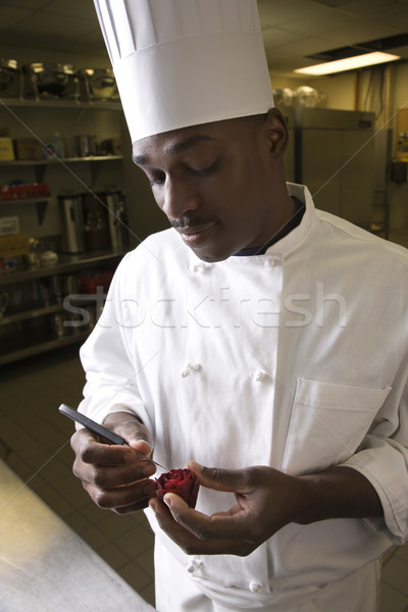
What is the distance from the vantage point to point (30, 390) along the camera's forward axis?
11.6 ft

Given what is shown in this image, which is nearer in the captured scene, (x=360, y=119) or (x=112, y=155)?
(x=112, y=155)

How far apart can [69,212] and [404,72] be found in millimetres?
4711

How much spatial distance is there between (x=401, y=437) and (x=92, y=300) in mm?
3982

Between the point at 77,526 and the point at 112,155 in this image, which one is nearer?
the point at 77,526

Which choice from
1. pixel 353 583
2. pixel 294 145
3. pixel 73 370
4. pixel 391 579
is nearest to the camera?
pixel 353 583

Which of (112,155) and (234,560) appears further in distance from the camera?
(112,155)

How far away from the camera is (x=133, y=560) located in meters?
2.00

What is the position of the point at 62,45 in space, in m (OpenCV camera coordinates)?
(-1.27, -2.34, 4.24)

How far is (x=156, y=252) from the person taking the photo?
1.06 meters

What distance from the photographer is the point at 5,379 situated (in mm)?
3730

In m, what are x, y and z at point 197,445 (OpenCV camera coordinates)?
(-0.01, 0.26, 0.87)

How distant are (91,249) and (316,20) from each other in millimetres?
2743

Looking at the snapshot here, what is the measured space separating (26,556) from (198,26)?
39.5 inches

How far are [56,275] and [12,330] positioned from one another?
2.26ft

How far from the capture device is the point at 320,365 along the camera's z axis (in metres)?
0.80

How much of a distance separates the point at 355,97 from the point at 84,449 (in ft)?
22.5

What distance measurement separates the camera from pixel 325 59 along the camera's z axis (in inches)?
213

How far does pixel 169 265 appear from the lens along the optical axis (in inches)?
39.9

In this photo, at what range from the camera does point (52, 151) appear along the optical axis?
13.1ft

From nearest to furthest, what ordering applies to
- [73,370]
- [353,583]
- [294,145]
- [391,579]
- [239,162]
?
1. [239,162]
2. [353,583]
3. [391,579]
4. [73,370]
5. [294,145]

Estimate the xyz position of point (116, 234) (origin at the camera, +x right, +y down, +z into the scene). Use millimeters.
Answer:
(-835, -688, 4520)

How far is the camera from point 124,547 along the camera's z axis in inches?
81.7
